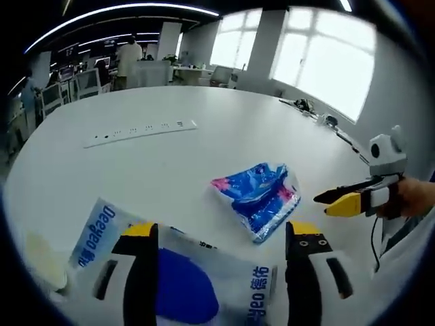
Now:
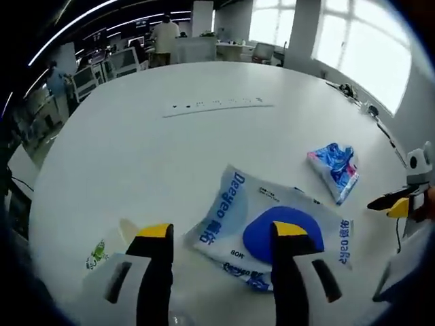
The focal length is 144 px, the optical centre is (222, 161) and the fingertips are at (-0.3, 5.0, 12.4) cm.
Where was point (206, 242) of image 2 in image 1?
[84, 267]
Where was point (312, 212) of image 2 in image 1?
[200, 258]
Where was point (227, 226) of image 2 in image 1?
[98, 257]
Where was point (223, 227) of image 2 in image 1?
[96, 258]
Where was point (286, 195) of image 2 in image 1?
[163, 236]
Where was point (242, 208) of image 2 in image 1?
[112, 242]
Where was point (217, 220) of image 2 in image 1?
[90, 250]
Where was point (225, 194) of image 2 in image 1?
[92, 226]
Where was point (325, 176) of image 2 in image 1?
[228, 209]
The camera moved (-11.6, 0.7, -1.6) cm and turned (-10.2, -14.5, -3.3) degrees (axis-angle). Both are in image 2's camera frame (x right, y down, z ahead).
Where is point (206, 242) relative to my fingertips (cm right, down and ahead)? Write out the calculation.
Match in image 1: (84, 267)
Lens distortion: too large to triangulate
Depth by eye ≈ 13.0 cm
Right of the camera ≈ -1.6 cm
Down from the camera ≈ 8.3 cm
From the fingertips = (right, down, depth) - fingertips = (-1.6, 8.3, 13.0) - (-0.3, 5.0, 12.4) = (-1.3, 3.3, 0.6) cm
Between the fingers? no
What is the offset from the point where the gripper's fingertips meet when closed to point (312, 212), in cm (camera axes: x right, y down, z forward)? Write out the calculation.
Match in image 1: (200, 258)
Lens distortion: too large to triangulate
Depth by eye ≈ 15.5 cm
Right of the camera ≈ 12.1 cm
Down from the camera ≈ 6.8 cm
From the fingertips = (right, down, depth) - fingertips = (12.1, 6.8, 15.5) - (-0.3, 5.0, 12.4) = (12.4, 1.8, 3.1) cm
Between the fingers? no
